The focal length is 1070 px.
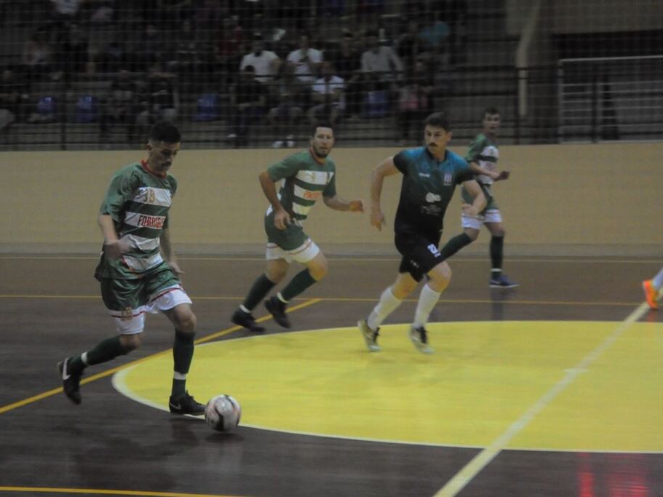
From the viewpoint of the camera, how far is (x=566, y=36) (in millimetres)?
20774

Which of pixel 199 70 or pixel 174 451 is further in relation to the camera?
pixel 199 70

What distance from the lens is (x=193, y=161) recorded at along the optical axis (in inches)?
793

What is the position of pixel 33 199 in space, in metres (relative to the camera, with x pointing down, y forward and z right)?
(-0.96, 20.89, -5.79)

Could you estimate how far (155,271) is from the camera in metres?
7.06

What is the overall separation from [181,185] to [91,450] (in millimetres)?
14235

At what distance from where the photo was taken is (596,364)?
863cm

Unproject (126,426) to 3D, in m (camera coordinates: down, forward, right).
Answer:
(1.12, 6.79, -1.29)

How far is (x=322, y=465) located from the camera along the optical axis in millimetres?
5782

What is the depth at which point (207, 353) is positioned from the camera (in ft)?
31.0

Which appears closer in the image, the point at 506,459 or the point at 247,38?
the point at 506,459

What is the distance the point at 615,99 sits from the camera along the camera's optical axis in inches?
748

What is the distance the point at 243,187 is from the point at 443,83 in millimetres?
4168

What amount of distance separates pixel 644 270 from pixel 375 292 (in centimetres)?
452

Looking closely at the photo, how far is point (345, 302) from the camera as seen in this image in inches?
501

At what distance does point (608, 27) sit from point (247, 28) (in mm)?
6910

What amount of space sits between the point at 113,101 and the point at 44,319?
10041mm

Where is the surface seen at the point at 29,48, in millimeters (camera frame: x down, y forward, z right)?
(-4087, 21922, -6168)

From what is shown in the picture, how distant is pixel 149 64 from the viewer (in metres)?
21.2

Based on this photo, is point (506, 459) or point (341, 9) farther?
point (341, 9)

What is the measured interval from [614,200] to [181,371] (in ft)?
41.6
